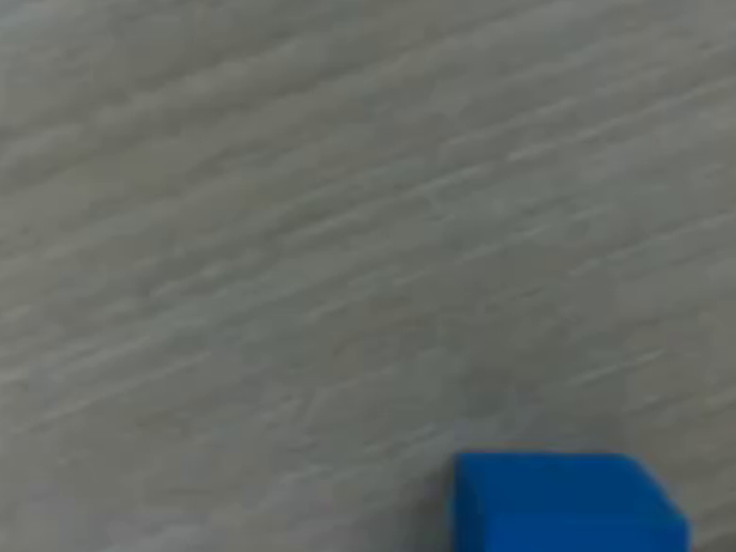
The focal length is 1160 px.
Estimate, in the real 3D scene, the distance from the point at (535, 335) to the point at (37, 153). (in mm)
75
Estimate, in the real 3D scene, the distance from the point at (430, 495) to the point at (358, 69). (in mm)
63
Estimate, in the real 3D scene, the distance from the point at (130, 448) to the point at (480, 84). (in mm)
72
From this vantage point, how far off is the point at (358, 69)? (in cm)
16.1
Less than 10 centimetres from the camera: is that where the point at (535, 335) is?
no
